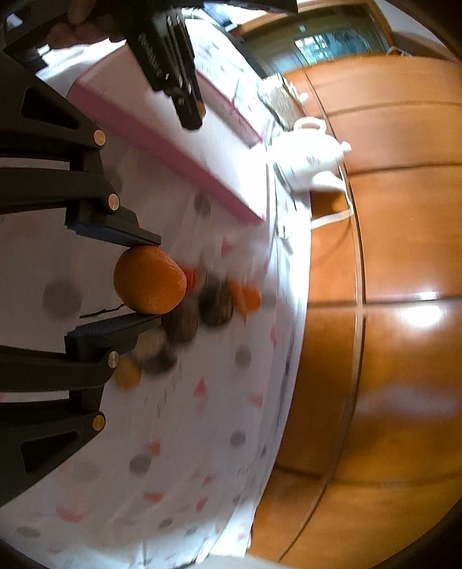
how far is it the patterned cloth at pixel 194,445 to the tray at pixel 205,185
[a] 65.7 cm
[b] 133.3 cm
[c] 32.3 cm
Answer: c
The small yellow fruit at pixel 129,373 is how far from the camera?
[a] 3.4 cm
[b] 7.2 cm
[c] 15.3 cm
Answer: c
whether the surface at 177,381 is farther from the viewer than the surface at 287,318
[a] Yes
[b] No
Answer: b
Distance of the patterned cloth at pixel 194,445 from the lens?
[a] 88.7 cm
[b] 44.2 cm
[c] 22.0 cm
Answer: c
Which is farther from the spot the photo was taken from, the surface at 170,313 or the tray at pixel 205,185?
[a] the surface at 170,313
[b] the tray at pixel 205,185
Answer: b
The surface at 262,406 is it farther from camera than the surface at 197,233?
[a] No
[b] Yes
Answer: b
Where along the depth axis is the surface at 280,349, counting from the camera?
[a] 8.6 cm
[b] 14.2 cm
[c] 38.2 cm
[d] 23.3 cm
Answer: c
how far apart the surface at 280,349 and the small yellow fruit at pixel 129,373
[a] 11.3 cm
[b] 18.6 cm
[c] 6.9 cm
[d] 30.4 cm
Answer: d
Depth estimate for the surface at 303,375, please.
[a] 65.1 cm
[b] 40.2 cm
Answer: b
